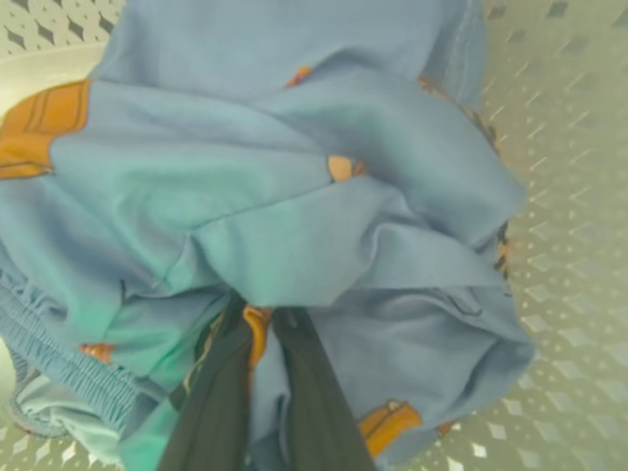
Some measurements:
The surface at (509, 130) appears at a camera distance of 16.6 cm.
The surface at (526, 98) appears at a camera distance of 16.4 cm.
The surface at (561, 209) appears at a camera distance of 17.4 cm.
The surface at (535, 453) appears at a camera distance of 18.0 cm.
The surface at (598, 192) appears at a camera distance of 17.4 cm.
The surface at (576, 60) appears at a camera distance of 16.3 cm.
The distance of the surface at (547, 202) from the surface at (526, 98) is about 5.2 cm.
